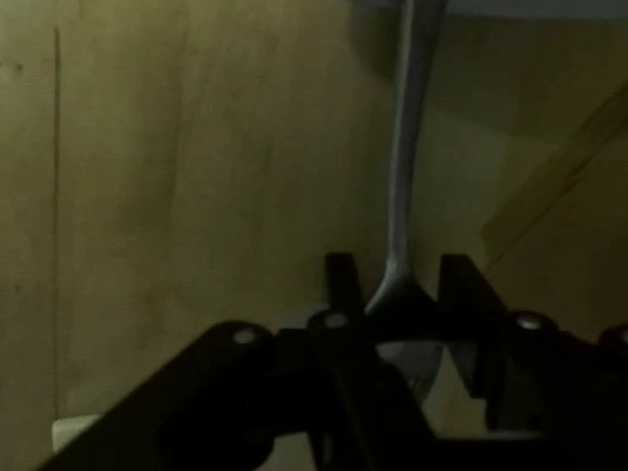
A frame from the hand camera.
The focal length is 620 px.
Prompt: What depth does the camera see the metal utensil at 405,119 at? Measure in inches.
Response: I'd say 5.8 in.

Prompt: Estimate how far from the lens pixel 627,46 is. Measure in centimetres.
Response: Somewhere near 18.0 cm.

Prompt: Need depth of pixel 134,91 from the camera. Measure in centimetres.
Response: Somewhere near 14.3 cm.

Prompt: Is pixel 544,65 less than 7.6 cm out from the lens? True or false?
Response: false

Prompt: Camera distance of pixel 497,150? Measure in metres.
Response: Somewhere near 0.178 m.

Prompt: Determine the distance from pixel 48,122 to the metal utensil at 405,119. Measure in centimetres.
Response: About 8.2 cm.

